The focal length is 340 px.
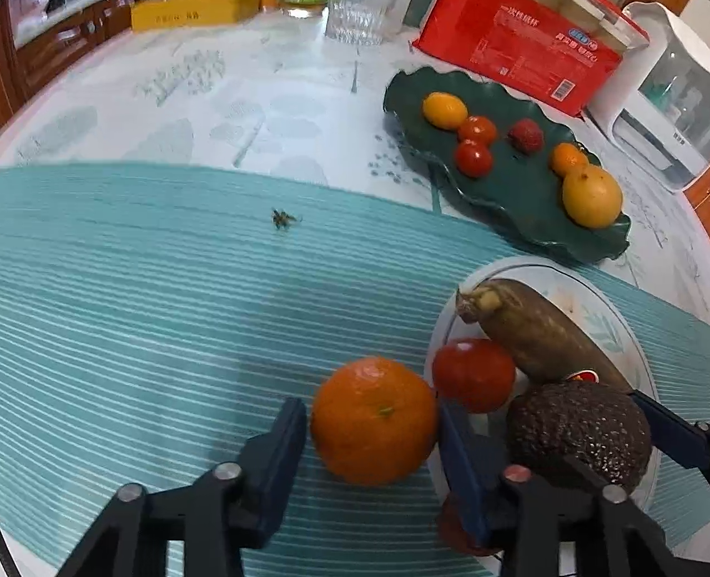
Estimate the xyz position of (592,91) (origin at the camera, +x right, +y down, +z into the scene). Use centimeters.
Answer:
(35.1, -31.2, 36.2)

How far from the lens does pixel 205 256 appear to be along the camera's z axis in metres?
0.157

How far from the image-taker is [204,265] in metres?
0.154

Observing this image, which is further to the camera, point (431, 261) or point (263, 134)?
point (263, 134)

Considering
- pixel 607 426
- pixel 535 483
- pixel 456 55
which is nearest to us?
pixel 535 483

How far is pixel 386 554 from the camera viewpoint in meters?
0.105

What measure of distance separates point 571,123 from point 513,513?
54.3cm

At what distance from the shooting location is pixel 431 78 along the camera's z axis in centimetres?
27.8

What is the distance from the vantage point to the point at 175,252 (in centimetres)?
15.4

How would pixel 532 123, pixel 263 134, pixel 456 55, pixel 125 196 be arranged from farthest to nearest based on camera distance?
pixel 456 55 → pixel 532 123 → pixel 263 134 → pixel 125 196

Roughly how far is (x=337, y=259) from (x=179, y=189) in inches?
4.08

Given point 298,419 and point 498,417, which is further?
point 498,417

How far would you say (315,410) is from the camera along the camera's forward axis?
10.8 cm

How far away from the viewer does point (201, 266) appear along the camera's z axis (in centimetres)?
15.4

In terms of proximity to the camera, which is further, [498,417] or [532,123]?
[532,123]

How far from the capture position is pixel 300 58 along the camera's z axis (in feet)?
0.975

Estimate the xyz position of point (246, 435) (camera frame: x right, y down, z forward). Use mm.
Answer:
(-43, 56, 120)

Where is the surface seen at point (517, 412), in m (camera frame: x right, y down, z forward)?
(0.064, 0.048, 0.117)

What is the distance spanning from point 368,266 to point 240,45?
1.077ft

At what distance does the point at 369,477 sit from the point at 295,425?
30 mm

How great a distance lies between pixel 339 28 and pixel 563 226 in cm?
35.4

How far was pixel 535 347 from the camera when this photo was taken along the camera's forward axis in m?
0.132

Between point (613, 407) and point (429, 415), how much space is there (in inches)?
3.05
